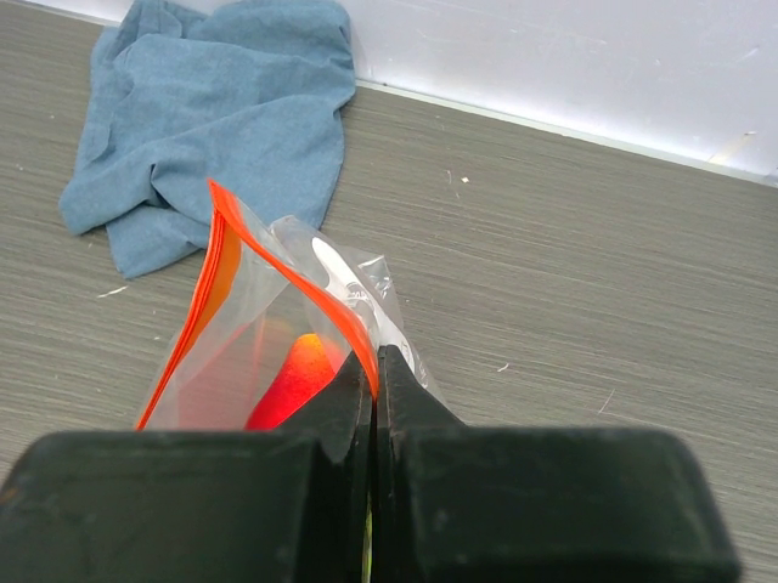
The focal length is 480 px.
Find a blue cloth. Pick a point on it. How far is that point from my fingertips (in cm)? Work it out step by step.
Where the fingertips would meet: pixel (375, 354), depth ≈ 14.9 cm
Blue cloth: pixel (231, 96), depth ≈ 49.7 cm
Forward = object depth - fingertip depth = 49.7 - 14.9 = 34.8 cm
Right of the fingertips ≈ -15.6 cm
Down from the fingertips ≈ -22.8 cm
Total distance = √(forward² + right² + down²) = √(34.8² + (-15.6)² + (-22.8)²) = 44.4 cm
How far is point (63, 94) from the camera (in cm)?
50.8
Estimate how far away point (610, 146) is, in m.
0.567
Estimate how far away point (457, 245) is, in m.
0.466
